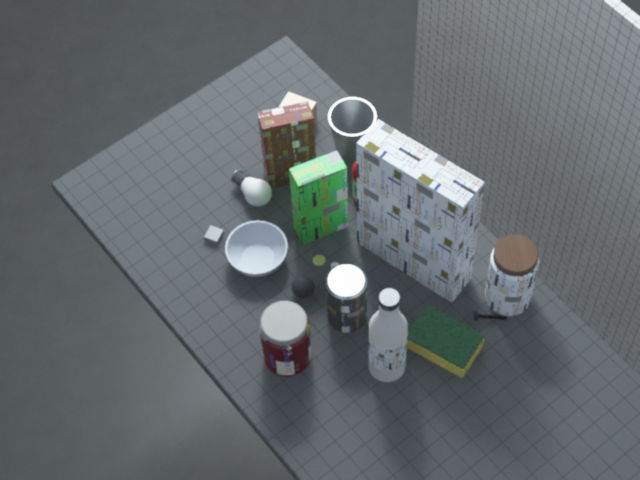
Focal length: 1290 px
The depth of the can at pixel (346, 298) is 205 cm.
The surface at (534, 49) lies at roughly 248 cm from the camera.
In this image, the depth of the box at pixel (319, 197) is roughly 214 cm.
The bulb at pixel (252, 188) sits 225 cm from the camera.
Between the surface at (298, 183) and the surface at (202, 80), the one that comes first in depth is the surface at (298, 183).
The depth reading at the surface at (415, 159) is 197 cm.
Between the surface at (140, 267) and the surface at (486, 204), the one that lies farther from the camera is the surface at (486, 204).
